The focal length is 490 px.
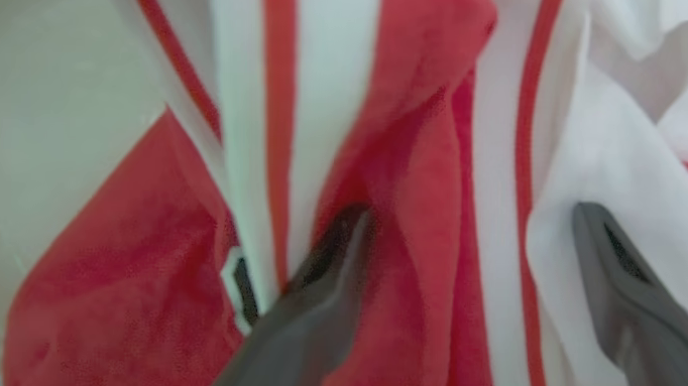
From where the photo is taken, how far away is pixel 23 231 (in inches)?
5.96

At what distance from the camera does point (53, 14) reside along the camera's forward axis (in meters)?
0.135

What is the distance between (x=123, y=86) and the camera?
147 mm

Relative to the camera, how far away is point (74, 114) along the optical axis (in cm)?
14.5

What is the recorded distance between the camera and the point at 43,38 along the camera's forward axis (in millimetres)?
136

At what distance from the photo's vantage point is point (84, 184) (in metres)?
0.151

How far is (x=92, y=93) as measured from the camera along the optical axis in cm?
14.5
